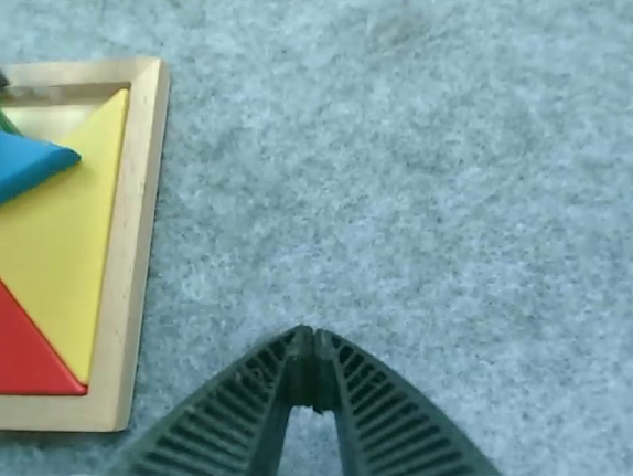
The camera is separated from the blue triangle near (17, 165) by 155mm.
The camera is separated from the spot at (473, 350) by 138mm.
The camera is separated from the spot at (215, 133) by 169mm.
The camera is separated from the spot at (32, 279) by 154mm.
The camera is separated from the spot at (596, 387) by 130mm.
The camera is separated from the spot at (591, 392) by 130mm.
